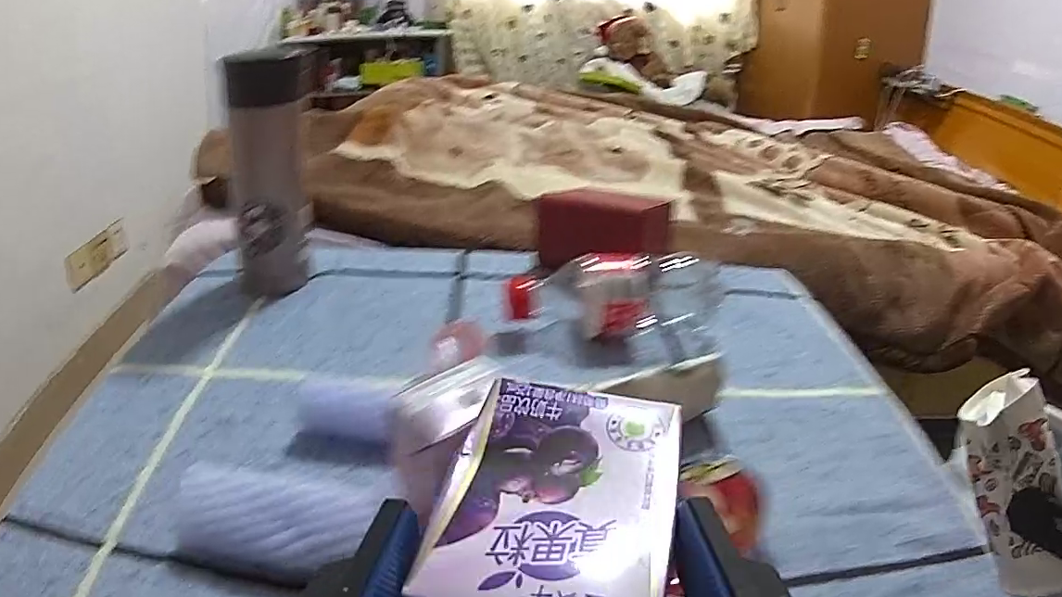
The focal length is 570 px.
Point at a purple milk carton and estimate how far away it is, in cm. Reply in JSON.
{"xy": [538, 576], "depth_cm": 10.3}
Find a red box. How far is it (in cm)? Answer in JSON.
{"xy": [579, 220], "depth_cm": 45.9}
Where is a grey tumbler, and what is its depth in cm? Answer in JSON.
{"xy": [265, 82], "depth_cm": 33.9}
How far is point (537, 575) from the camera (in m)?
0.103
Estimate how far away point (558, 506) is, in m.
0.116
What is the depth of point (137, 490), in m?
0.243
